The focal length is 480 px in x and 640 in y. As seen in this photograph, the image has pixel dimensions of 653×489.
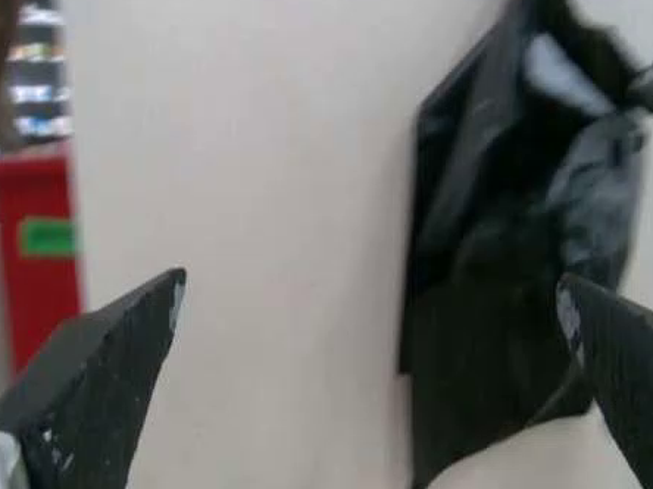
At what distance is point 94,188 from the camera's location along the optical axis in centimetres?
53.8

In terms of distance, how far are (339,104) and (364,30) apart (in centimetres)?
6.6

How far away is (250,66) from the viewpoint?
0.54 meters

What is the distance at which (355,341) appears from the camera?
23.85 inches

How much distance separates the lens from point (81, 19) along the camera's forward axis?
50.6 centimetres

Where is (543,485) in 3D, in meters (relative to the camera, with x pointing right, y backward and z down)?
(0.319, -0.679, 0.266)

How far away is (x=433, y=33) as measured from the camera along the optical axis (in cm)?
55.0

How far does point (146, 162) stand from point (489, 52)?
15.20 inches

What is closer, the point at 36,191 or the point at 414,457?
the point at 414,457

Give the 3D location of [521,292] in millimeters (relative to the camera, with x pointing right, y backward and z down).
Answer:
(225, -547, 42)

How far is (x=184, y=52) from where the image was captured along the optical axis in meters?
0.53

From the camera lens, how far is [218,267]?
57.0cm

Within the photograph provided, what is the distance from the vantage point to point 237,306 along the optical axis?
1.903ft

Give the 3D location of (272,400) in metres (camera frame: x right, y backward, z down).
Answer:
(-0.070, -0.606, 0.151)

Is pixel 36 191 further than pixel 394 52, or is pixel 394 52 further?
pixel 36 191

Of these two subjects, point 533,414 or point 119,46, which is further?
point 533,414

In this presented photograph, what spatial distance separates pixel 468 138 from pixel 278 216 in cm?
22.4

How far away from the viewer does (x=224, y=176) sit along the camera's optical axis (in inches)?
21.77

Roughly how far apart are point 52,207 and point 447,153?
0.54 metres

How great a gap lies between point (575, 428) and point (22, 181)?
826 millimetres

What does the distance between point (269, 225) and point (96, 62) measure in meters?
0.23
